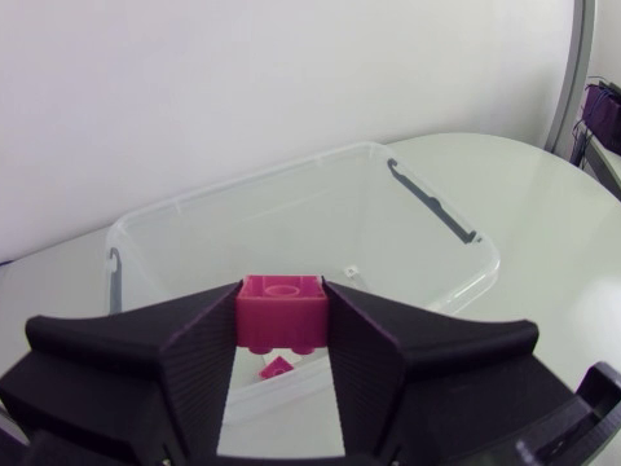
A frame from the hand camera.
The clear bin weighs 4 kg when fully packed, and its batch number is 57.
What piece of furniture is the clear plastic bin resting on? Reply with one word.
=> Table
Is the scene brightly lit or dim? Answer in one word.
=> Bright
For the log: distance between the pink brick @ (283, 308) and pixel (179, 22)? No need to be exact.
=> 44 cm
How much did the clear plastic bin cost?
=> The photo can't show what the bin cost.
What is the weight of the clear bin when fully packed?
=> 4 kg
